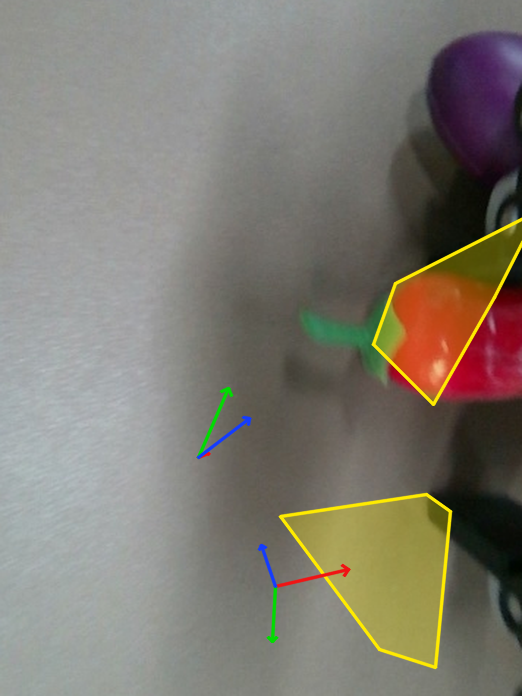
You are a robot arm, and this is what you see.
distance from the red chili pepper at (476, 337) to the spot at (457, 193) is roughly 2.0 inches
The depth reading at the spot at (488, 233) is 5.1 inches.
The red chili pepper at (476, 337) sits 5.0 inches from the camera.
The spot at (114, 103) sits 5.5 inches from the camera.
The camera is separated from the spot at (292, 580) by 5.6 inches.
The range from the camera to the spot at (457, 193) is 6.2 inches.
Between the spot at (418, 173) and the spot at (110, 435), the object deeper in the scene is the spot at (418, 173).
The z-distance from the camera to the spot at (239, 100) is 5.8 inches.
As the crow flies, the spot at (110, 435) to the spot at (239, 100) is 3.6 inches.
